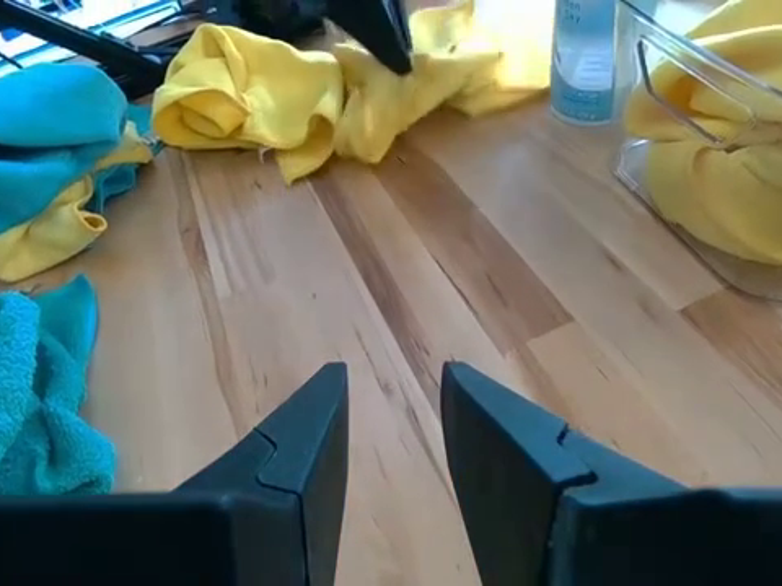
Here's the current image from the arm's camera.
Given the yellow towel seen at [311, 95] and the bottle, the object more distant from the gripper's fingertips is the yellow towel.
The photo shows the teal towel seen at [25, 134], relative to the bottle, on the left.
